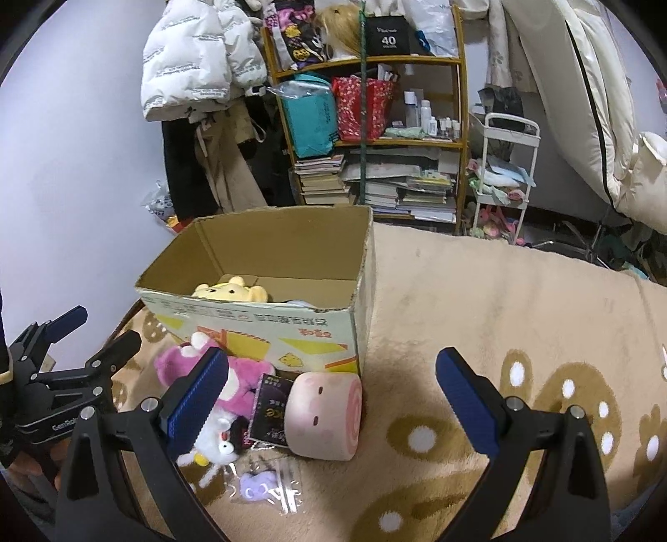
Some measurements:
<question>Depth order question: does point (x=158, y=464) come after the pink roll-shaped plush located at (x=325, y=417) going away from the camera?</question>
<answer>no</answer>
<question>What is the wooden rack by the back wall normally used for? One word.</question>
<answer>storage</answer>
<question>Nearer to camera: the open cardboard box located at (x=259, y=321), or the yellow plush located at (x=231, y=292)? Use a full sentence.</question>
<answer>The open cardboard box located at (x=259, y=321) and the yellow plush located at (x=231, y=292) differ in depth, and the closer of them is the open cardboard box.</answer>
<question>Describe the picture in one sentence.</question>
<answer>Black grippers with blue pads are around an open cardboard box and a pile of plush toys on a beige patterned blanket, with a cluttered shelf and hanging jackets behind.</answer>
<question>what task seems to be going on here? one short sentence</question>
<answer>Grippers seem to be moving soft toys and small items into or out of a cardboard box.</answer>
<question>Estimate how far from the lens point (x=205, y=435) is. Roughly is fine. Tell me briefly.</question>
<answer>Along the camera's viewing axis, point (x=205, y=435) is 17cm out.</answer>
